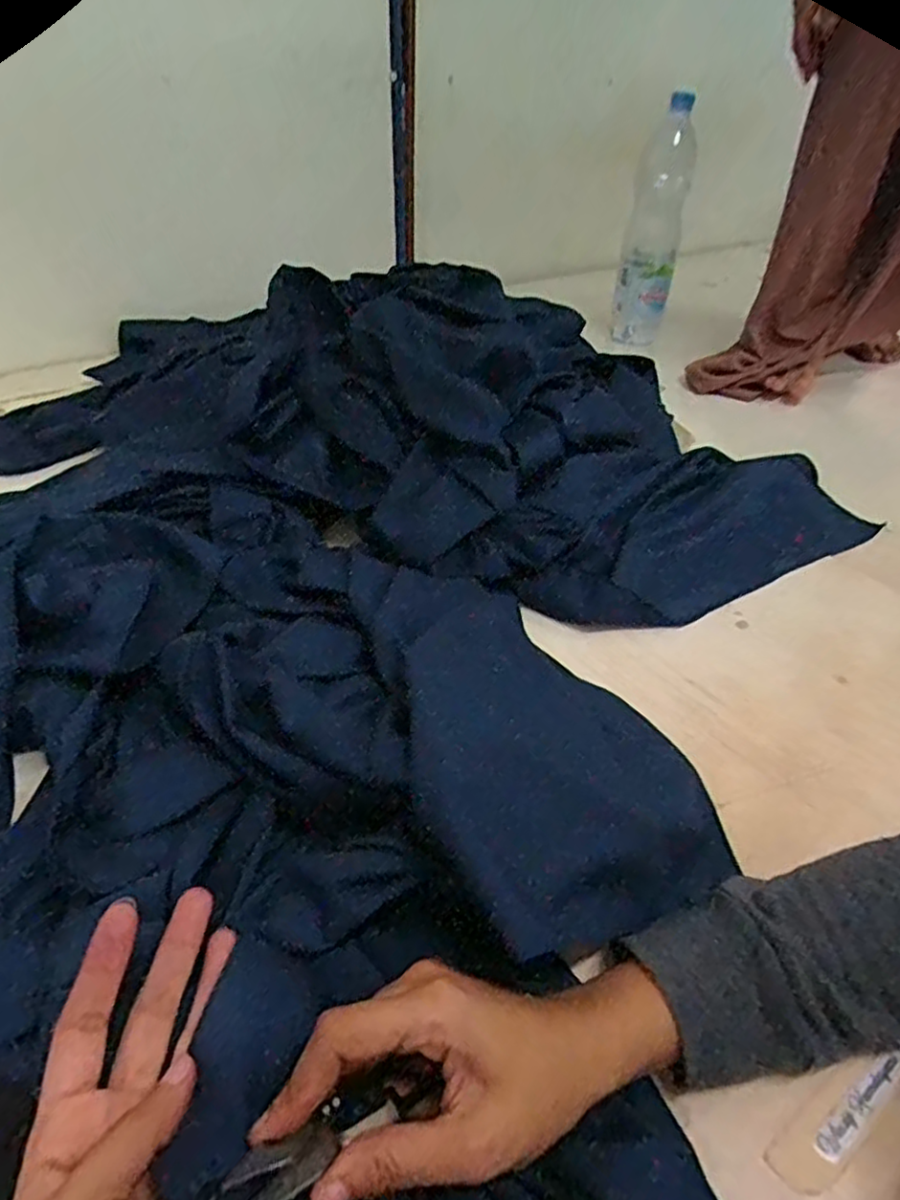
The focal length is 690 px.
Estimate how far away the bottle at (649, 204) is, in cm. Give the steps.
Edges: (680, 91), (631, 348)
Actual size: about 40.7 cm
Apparent size = sqrt((680 - 631)^2 + (348 - 91)^2) = 262 px
Distance from the camera = focal length * actual size / apparent size = 690 * 40.7 / 262 = 107.2 cm
